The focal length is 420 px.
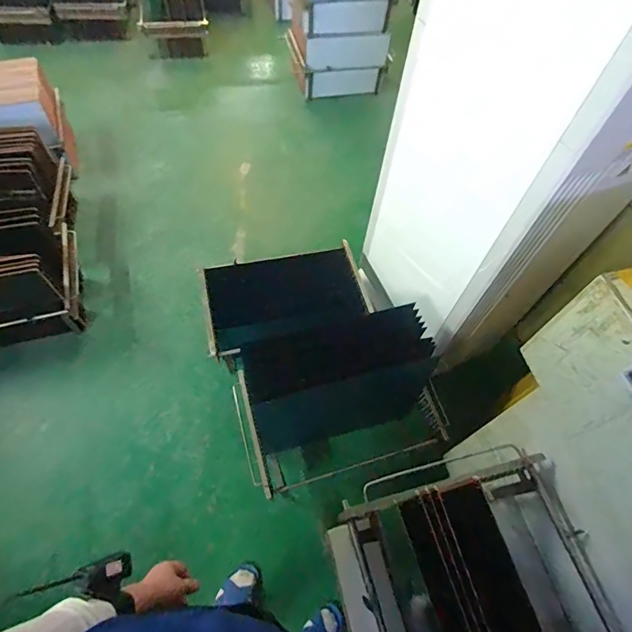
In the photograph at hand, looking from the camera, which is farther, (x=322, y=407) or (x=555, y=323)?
(x=322, y=407)

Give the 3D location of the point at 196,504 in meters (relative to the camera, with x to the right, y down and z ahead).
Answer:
(-0.402, 0.636, 1.413)

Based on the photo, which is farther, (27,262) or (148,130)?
(148,130)

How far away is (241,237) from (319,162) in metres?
0.84

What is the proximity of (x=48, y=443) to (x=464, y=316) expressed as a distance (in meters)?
1.48

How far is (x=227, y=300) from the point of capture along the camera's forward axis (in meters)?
1.56

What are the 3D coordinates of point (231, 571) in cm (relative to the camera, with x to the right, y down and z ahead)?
(-26.7, 80.4, 132.1)

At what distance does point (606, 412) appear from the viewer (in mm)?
686

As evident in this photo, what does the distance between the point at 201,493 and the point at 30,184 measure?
4.716 feet

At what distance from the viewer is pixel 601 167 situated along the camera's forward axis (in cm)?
84.6

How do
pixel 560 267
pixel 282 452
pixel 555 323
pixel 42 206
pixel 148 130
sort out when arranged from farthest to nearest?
pixel 148 130 → pixel 42 206 → pixel 282 452 → pixel 560 267 → pixel 555 323

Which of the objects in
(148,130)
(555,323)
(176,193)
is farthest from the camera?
(148,130)

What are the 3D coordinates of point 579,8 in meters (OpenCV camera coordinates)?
(0.438, -0.512, 0.698)

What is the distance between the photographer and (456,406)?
5.850 feet

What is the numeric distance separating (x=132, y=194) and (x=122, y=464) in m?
1.31

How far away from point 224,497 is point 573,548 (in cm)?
103.4

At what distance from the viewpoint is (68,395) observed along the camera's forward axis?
1.57 metres

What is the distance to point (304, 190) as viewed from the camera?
7.800 ft

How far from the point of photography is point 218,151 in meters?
2.33

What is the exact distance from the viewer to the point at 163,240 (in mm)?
1962

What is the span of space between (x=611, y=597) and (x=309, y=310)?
1.08m

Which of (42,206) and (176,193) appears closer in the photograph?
(42,206)

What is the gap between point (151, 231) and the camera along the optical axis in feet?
6.49
